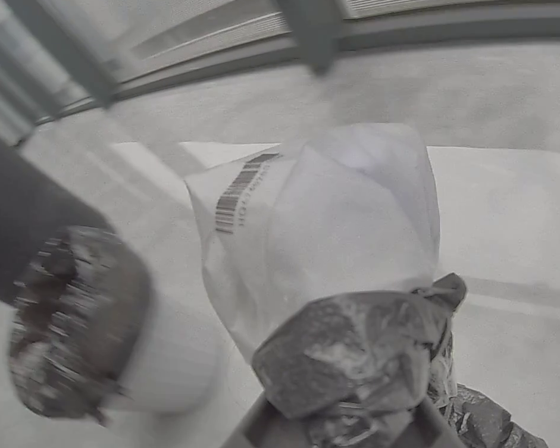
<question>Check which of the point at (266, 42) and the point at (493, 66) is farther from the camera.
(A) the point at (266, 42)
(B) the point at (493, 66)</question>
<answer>A</answer>
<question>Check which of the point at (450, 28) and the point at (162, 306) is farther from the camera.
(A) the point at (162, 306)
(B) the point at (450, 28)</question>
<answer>B</answer>
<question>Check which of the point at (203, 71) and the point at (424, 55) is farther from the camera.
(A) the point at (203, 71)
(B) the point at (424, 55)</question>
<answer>A</answer>
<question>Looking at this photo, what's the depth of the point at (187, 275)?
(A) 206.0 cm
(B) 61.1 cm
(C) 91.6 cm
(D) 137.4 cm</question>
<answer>B</answer>
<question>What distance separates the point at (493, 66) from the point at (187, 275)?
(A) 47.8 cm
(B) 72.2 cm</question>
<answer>B</answer>
